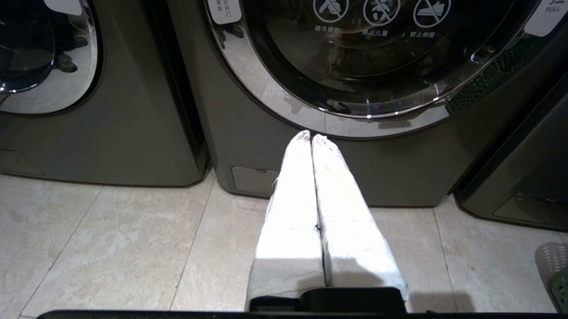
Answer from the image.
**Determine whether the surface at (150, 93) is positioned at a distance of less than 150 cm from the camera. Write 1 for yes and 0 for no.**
1

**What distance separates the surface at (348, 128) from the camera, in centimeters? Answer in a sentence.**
It's 59.4 cm away.

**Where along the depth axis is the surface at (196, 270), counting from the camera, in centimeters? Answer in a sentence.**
That's 72.8 cm.

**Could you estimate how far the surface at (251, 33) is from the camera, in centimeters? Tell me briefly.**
Maybe 46.8 cm.

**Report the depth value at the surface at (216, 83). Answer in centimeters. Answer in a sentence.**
The camera is 55.6 cm from the surface at (216, 83).

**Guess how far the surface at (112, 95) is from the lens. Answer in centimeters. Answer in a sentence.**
That's 61.1 cm.

